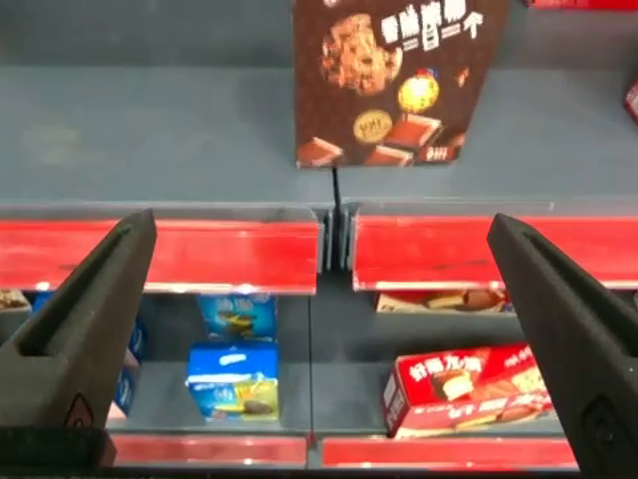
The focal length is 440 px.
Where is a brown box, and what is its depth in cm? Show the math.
Pixel: (396, 81)
Edges: (294, 83), (483, 83)
Apparent size = 483 - 294 = 189 px
Actual size ≈ 9.1 cm
Distance = focal length · actual size / apparent size = 440 · 9.1 / 189 = 21.2 cm
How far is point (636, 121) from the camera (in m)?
0.27
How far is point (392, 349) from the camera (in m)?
0.61
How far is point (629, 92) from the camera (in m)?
0.28
